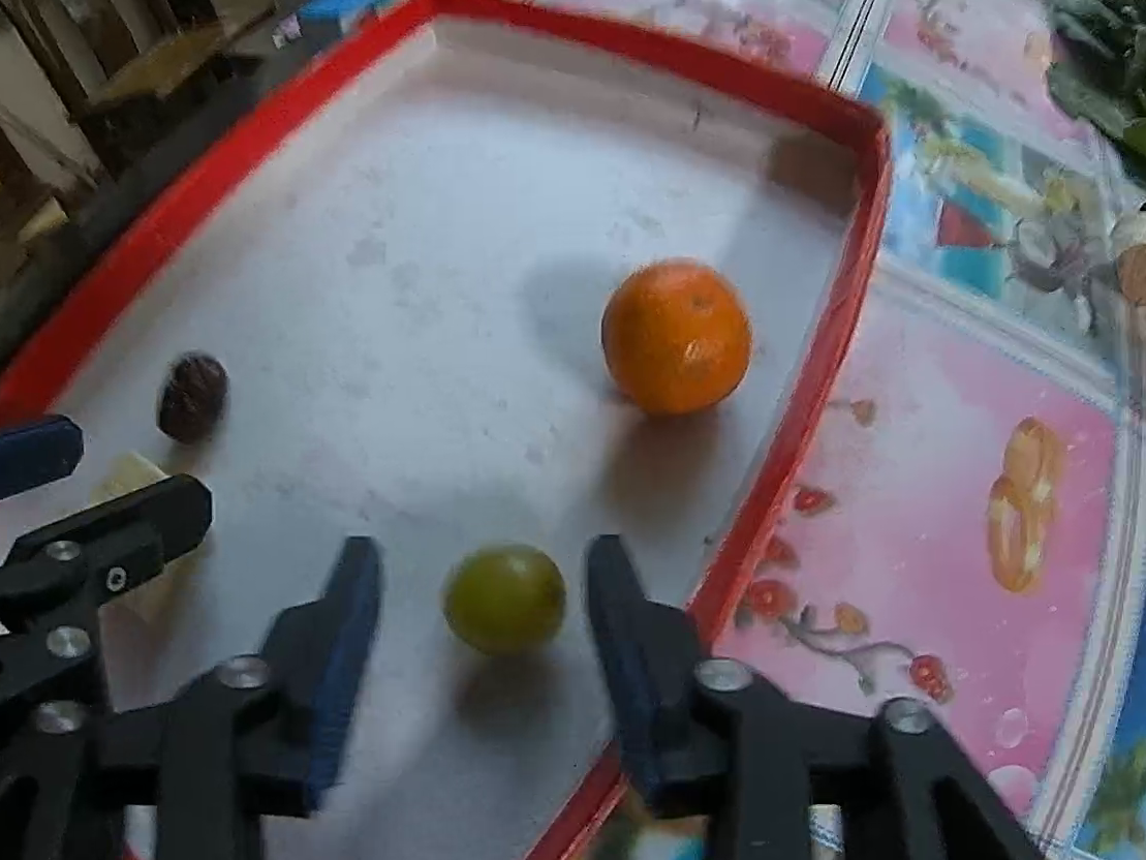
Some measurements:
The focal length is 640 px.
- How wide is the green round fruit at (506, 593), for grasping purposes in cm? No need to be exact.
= 2
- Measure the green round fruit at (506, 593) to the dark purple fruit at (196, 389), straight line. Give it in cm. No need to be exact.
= 10
